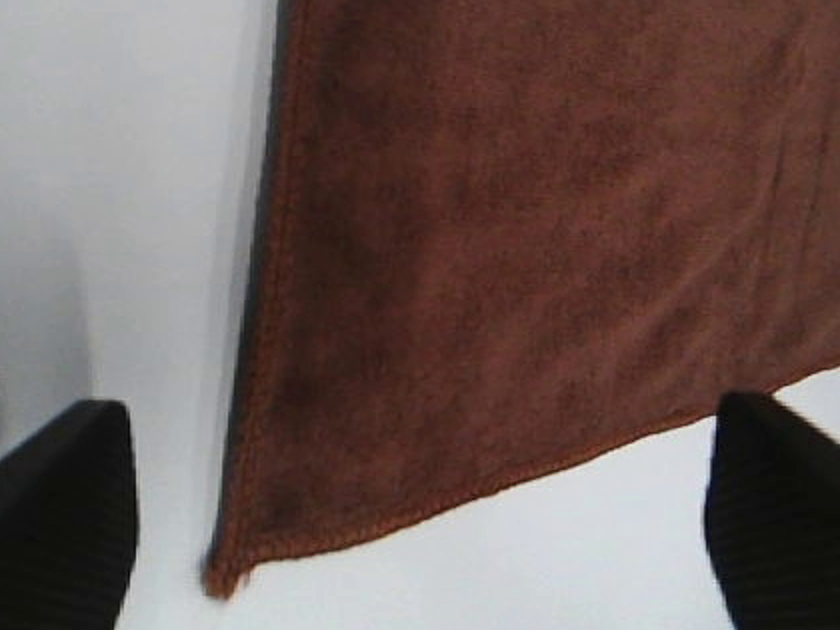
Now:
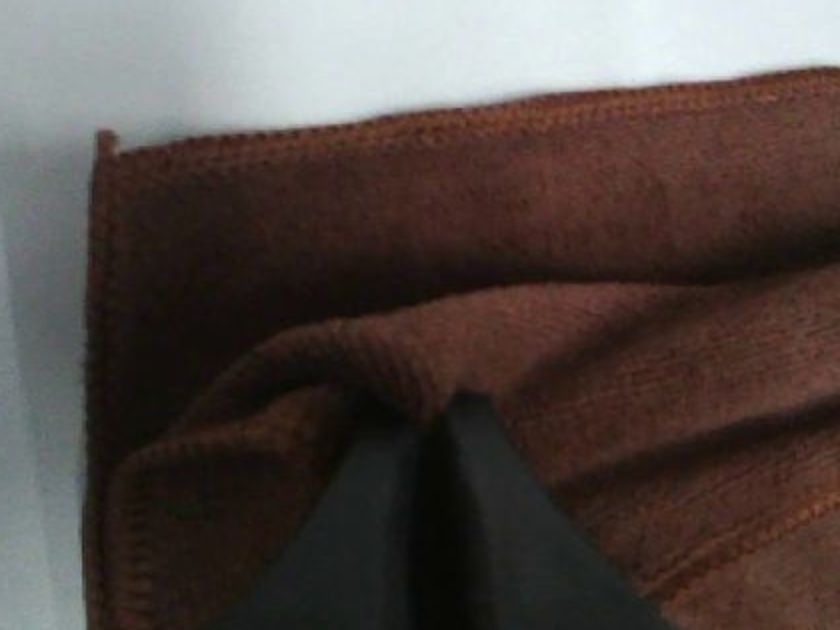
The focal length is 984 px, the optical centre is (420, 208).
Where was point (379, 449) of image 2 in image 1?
on the gripper
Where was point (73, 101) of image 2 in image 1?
out of view
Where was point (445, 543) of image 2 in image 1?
on the gripper
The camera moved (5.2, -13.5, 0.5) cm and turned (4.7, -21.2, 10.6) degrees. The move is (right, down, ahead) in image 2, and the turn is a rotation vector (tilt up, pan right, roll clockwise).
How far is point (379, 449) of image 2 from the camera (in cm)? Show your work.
Match in image 1: it moves with the camera, so can't triangulate
Estimated depth ≈ 10.1 cm
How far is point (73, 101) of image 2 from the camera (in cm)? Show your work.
Match in image 1: out of view, so can't triangulate
Estimated depth ≈ 14.1 cm
